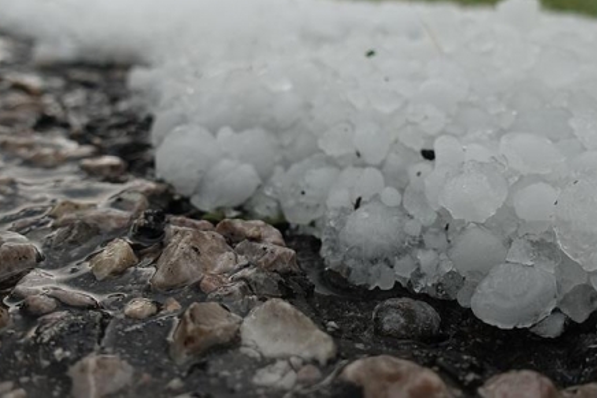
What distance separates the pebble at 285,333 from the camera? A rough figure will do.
0.14 m.
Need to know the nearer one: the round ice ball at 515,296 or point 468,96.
The round ice ball at 515,296.
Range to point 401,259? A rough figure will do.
0.16 m.
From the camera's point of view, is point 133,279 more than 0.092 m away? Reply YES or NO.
YES.
